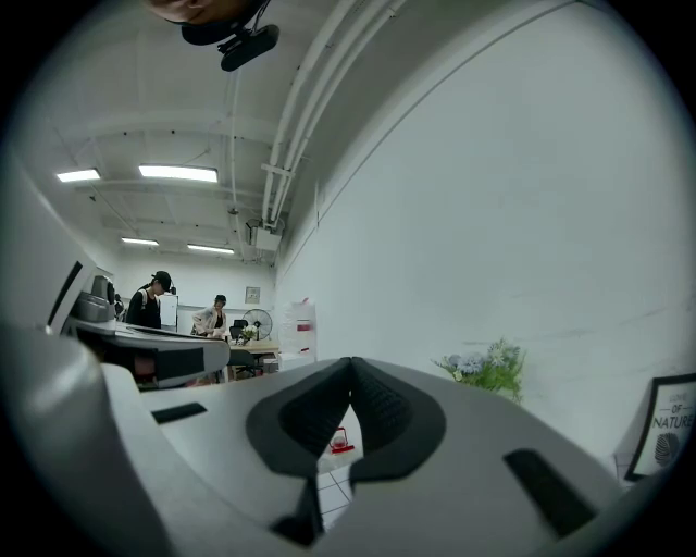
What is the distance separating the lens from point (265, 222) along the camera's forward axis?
275.9 cm

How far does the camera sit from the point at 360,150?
1.051 meters

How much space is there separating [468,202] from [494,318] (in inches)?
13.90

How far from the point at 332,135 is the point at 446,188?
211.8cm

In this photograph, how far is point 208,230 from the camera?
3.550m

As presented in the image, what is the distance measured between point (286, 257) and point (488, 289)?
363.6 centimetres

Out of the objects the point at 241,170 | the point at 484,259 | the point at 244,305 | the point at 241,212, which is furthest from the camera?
the point at 244,305

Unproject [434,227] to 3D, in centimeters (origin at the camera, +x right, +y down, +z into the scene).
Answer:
(29.6, -17.9, 53.8)

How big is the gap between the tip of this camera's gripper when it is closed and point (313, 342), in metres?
1.519

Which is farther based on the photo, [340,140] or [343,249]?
[340,140]

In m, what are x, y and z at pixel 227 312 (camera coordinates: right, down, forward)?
(-3.927, 1.112, 4.441)

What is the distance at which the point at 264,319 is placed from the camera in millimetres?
4121

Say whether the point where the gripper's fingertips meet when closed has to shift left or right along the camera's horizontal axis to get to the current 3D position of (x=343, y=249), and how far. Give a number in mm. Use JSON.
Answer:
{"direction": "left", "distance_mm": 52}

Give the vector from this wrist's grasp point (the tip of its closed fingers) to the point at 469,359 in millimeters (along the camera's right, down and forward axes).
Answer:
(278, 135, 201)

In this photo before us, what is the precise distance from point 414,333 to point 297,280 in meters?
2.043

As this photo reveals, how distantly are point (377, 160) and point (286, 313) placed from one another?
4.660 feet

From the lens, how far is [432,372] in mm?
479

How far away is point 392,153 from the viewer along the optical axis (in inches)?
29.89

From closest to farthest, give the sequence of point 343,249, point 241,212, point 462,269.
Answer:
point 462,269 → point 343,249 → point 241,212

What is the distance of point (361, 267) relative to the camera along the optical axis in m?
0.923

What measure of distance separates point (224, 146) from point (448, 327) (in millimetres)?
3553

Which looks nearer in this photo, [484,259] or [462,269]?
[484,259]

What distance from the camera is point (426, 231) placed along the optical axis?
22.32 inches

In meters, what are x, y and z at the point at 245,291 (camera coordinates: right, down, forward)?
(-3.511, 0.437, 4.869)

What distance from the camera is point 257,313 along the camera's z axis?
408.3 centimetres

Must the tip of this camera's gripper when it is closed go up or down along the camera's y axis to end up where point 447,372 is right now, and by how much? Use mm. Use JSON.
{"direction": "down", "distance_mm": 245}

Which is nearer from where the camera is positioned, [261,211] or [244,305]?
[261,211]
